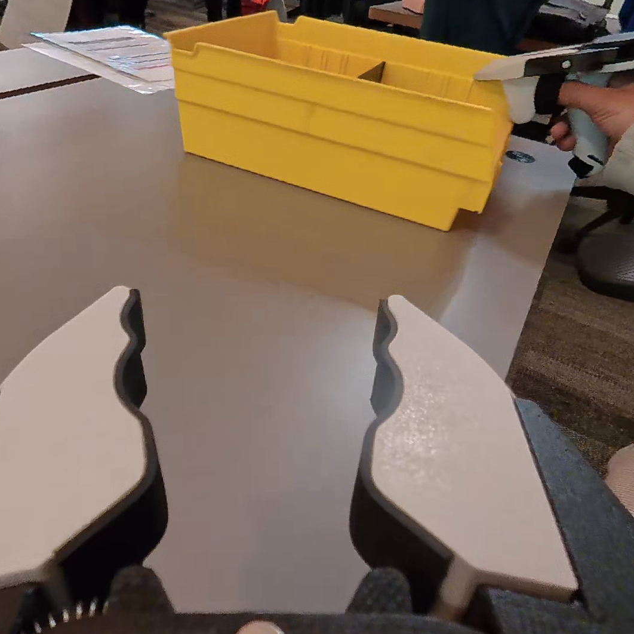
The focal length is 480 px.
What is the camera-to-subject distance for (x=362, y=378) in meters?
0.27

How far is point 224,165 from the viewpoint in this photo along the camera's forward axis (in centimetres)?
46.3

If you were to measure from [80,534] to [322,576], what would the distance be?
14.6 cm

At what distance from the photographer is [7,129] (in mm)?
452

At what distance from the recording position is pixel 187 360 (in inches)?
10.16

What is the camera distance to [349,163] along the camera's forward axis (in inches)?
16.22

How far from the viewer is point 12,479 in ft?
0.22

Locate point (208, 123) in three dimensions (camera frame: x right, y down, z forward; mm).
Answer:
(-104, -179, 437)

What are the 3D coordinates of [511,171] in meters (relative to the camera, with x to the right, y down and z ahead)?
(0.208, -0.161, 0.557)

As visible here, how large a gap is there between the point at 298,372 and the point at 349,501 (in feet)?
0.26

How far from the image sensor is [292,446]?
22.8cm

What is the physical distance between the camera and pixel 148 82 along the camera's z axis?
625mm

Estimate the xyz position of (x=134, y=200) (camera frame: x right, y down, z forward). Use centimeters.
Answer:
(-15.4, -9.7, 38.5)

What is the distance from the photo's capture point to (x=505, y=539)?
0.07 metres
